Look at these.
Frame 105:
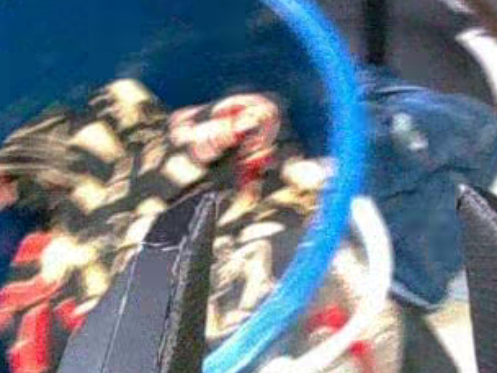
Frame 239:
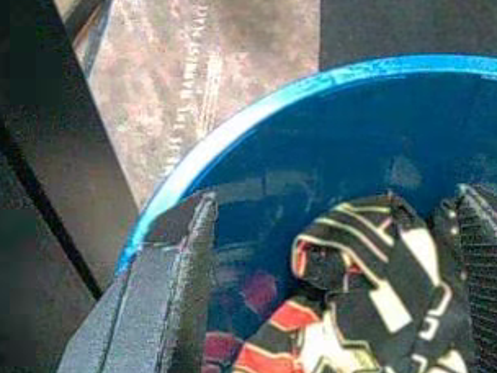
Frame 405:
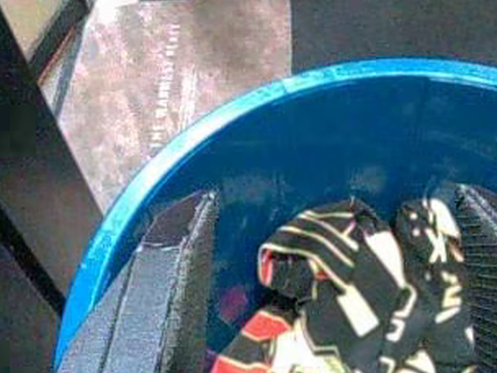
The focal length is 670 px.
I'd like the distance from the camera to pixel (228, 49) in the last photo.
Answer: About 1112 mm
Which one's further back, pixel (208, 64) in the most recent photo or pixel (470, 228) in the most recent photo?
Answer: Pixel (208, 64) in the most recent photo
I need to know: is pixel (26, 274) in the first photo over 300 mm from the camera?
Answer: Yes
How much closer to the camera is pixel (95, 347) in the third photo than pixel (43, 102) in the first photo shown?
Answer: 417 mm
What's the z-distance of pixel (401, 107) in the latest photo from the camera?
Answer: About 381 mm
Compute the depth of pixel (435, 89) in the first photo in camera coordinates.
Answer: About 956 mm
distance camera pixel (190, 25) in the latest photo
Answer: About 1153 mm
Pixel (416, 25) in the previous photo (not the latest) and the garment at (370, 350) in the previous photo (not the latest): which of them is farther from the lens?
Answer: Pixel (416, 25) in the previous photo (not the latest)
